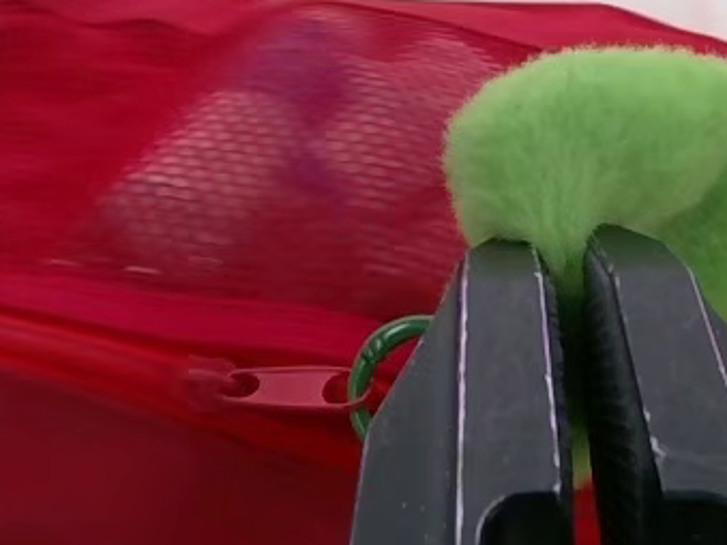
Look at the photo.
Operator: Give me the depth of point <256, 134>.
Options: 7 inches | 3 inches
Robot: 7 inches
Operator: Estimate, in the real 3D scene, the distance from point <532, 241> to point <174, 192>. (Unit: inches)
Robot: 4 inches.
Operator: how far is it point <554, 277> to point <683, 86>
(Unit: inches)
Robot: 1 inch.
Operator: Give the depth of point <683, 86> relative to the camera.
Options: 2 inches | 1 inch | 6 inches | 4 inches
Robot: 4 inches
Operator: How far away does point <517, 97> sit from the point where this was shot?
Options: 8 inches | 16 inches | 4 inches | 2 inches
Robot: 4 inches
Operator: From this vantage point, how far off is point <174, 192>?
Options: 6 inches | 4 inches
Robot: 6 inches
